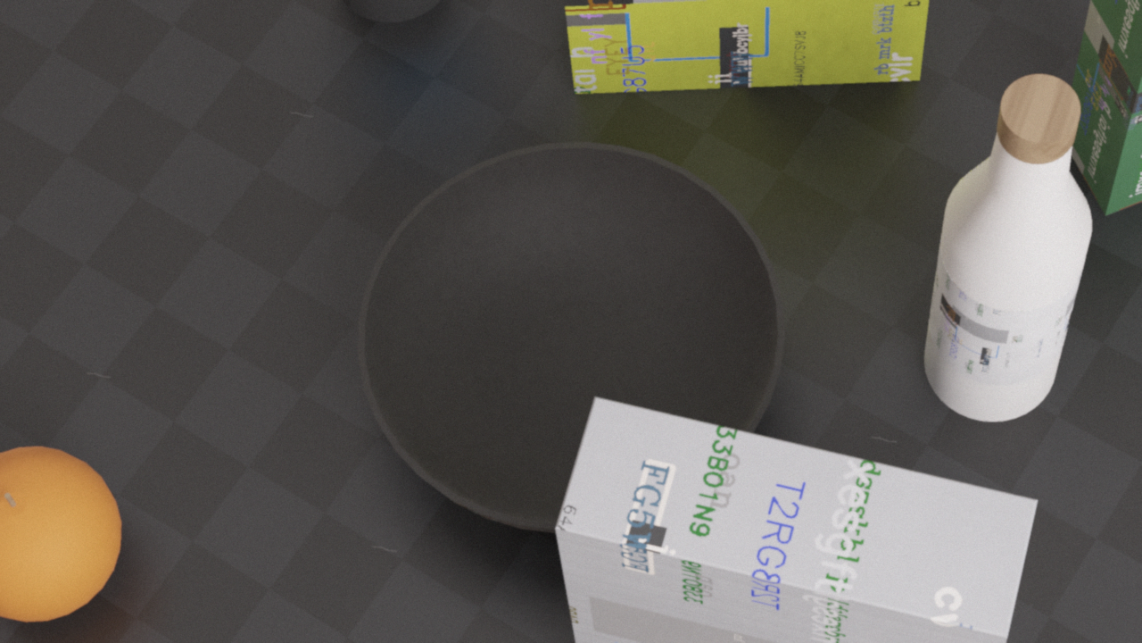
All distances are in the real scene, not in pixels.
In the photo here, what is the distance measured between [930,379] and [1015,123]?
0.746ft

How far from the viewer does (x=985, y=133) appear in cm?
127.2

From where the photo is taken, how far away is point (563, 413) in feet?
3.997

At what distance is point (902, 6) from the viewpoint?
4.022 ft

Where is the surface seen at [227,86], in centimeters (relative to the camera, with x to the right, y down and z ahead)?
(-16.8, -11.5, 130.8)

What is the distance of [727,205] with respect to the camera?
1202 millimetres

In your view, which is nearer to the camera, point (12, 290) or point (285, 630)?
point (285, 630)

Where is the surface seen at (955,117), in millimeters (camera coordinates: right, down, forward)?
(184, -98, 1277)

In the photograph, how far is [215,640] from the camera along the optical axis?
3.889ft

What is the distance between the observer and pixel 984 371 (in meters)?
1.161

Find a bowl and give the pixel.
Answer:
(561, 319)

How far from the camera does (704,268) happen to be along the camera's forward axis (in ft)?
4.022

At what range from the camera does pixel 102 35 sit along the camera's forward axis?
4.347 ft

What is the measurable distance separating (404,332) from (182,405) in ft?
0.365

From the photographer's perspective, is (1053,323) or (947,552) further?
(1053,323)

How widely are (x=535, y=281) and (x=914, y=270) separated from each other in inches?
6.94

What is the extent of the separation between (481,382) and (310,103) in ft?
0.578

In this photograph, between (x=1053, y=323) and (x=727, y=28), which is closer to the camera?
(x=1053, y=323)
